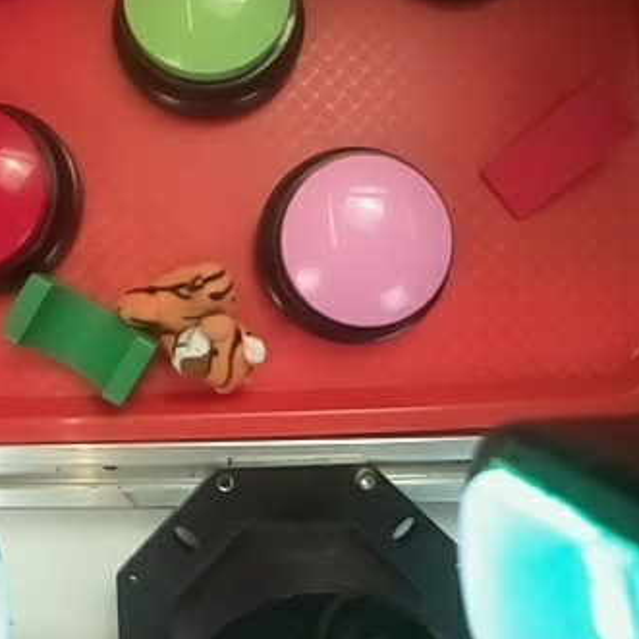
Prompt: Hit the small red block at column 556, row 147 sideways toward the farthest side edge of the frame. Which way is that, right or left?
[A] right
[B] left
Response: B

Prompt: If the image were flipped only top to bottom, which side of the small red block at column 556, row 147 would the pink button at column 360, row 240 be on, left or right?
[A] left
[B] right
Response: A

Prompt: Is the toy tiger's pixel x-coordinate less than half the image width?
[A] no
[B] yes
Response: B

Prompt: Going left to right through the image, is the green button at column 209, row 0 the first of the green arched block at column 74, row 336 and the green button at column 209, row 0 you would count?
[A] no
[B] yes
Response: A

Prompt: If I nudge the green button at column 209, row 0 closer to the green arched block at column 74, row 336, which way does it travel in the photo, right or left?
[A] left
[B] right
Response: A

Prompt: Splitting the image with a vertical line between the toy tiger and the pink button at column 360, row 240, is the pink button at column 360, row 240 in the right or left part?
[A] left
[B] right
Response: B

